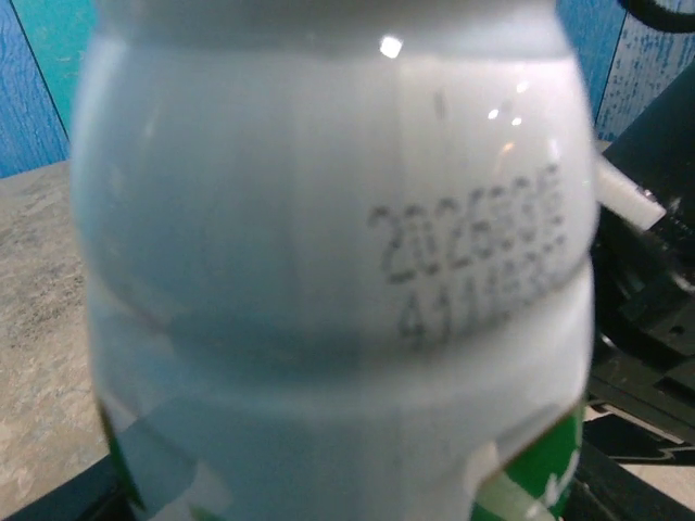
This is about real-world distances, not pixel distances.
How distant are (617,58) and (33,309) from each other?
2.165ft

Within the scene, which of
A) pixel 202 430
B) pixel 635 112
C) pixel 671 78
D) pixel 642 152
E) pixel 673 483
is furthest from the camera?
pixel 635 112

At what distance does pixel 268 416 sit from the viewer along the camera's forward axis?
2.20 inches

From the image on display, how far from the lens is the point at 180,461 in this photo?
6.0 cm

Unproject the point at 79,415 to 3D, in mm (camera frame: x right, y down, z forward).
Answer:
(-134, 77, 209)

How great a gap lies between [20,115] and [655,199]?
0.60m

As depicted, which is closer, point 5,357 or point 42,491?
point 42,491

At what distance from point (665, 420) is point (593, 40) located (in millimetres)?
576

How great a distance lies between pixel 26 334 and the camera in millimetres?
257

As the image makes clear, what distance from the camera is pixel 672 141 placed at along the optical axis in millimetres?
110

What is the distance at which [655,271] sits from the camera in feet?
0.31

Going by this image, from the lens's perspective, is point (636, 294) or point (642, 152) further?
point (642, 152)

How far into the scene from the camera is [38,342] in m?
0.25

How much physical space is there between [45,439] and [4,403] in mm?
39

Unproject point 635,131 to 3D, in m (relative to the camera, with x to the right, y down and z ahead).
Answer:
(0.084, -0.038, 0.123)

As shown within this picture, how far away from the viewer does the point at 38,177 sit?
0.47 m

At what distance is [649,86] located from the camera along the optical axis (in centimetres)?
51.4
